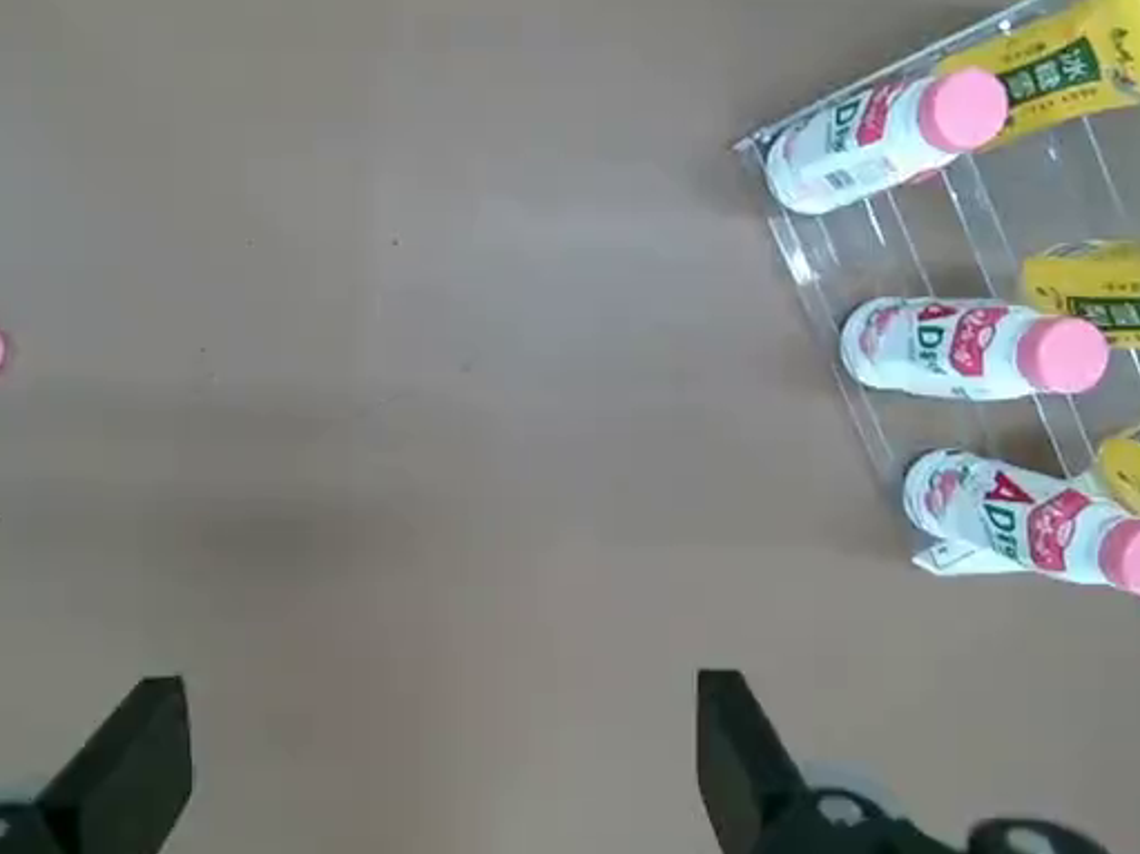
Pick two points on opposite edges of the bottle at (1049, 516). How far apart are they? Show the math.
Actual size ≈ 5.8 cm
Edges: (1032, 570), (1062, 479)
Size in pixels = √((1062 − 1032)² + (570 − 479)²) = 96 px
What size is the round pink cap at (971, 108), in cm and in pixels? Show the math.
Actual size ≈ 4.4 cm
Edges: (919, 125), (1008, 96)
Size in pixels = √((1008 − 919)² + (125 − 96)²) = 94 px
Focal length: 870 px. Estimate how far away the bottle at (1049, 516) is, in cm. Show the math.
Distance = focal length × actual size ÷ size in pixels = 870 × 5.8 ÷ 96 = 52.6 cm
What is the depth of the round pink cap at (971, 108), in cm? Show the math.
Distance = focal length × actual size ÷ size in pixels = 870 × 4.4 ÷ 94 = 40.7 cm
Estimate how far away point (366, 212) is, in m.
0.605
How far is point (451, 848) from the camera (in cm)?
64.5
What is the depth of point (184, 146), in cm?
59.2
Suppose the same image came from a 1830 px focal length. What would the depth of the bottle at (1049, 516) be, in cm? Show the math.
Distance = focal length × actual size ÷ size in pixels = 1830 × 5.8 ÷ 96 = 110.6 cm
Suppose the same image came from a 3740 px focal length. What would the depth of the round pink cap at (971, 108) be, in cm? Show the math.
Distance = focal length × actual size ÷ size in pixels = 3740 × 4.4 ÷ 94 = 175.1 cm
